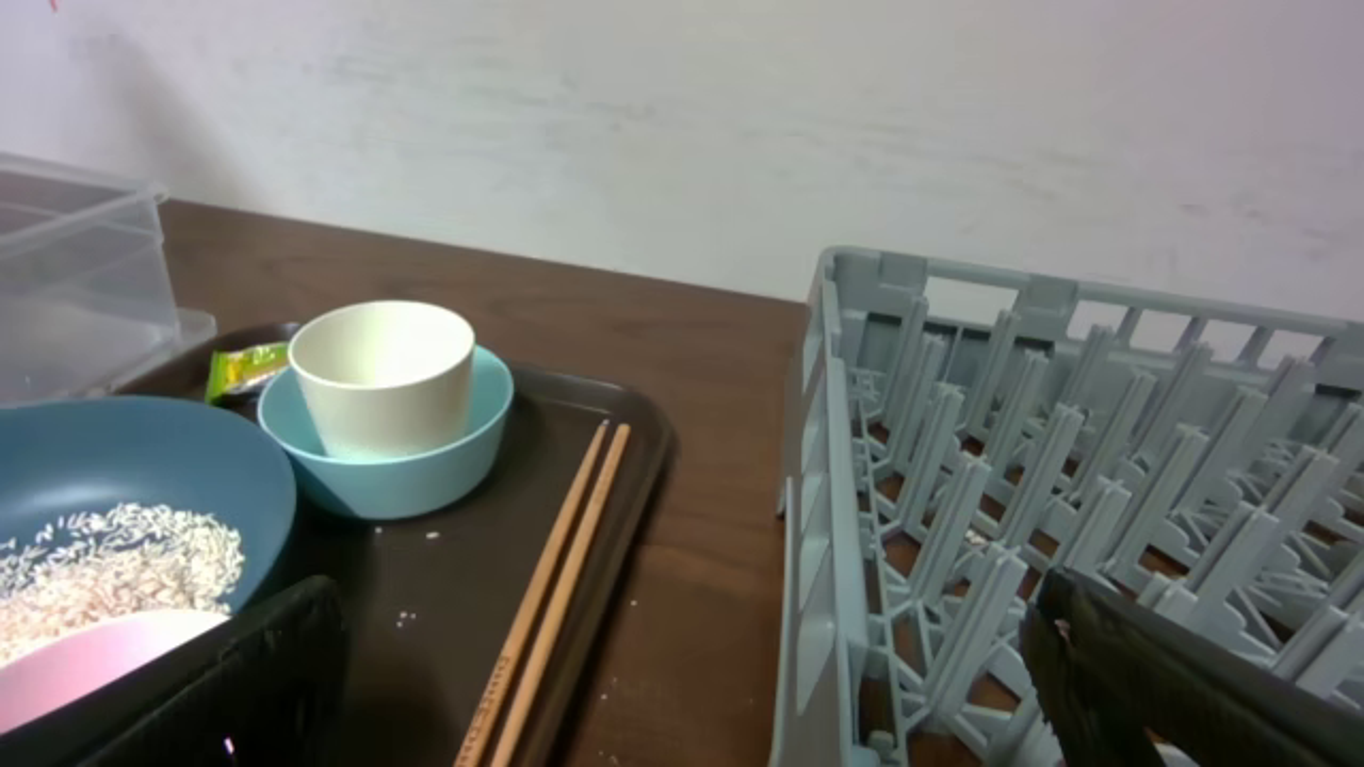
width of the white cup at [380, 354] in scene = 2.6 inches.
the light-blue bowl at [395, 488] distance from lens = 12.0 inches.
